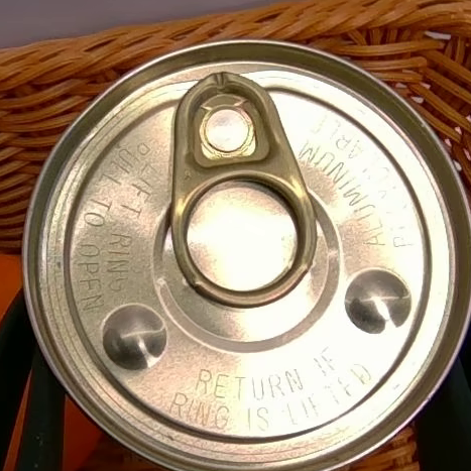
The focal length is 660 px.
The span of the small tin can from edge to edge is 6.8 cm.
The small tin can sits 9.7 cm from the camera.
